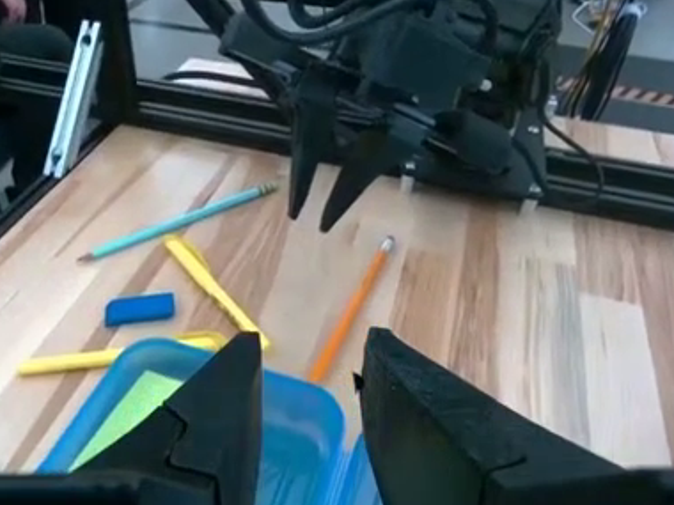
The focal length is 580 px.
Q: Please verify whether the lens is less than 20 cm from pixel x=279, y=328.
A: no
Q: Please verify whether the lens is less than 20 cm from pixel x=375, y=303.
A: no
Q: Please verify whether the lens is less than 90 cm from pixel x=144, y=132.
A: yes
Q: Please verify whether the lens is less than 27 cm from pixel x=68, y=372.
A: no
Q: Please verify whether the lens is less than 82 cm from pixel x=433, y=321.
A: yes
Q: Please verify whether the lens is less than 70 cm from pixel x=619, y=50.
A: no
